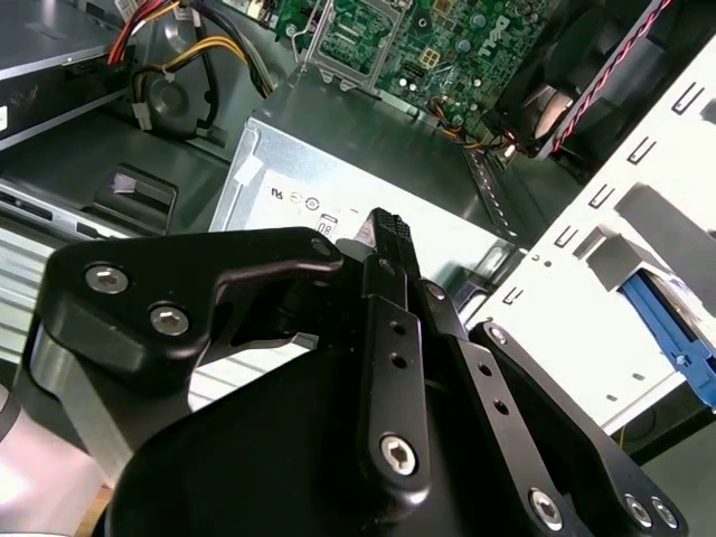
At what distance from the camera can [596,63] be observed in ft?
0.620

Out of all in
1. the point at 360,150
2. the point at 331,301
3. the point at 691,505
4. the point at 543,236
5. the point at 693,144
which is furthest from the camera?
the point at 691,505

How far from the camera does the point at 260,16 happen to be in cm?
27.9

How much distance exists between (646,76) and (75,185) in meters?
0.277

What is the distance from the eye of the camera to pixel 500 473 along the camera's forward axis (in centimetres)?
6.9

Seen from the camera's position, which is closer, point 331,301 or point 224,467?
point 224,467

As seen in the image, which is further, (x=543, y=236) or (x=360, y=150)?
(x=360, y=150)

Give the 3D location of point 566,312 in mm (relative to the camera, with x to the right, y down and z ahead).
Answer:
(206, 46, 433)

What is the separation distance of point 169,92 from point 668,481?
2.207m

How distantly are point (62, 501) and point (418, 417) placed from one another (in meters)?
0.440

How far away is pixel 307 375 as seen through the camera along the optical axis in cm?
8.2

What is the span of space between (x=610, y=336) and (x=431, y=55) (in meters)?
0.335

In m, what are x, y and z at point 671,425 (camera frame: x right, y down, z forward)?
(1.216, 0.615, 1.688)

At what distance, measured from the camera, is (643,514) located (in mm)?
77

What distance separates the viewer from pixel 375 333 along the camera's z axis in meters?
0.087

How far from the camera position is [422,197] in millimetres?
208

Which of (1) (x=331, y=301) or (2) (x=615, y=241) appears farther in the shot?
(2) (x=615, y=241)

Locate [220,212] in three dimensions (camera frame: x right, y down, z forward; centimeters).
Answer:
(-6.6, -2.6, 21.5)

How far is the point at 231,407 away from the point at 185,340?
0.50 inches

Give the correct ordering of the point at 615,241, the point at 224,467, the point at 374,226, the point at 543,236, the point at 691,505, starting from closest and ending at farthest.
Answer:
the point at 224,467, the point at 374,226, the point at 543,236, the point at 615,241, the point at 691,505

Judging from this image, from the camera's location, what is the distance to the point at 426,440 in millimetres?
68

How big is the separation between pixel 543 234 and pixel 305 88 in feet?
0.510

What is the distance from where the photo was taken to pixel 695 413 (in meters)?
1.641
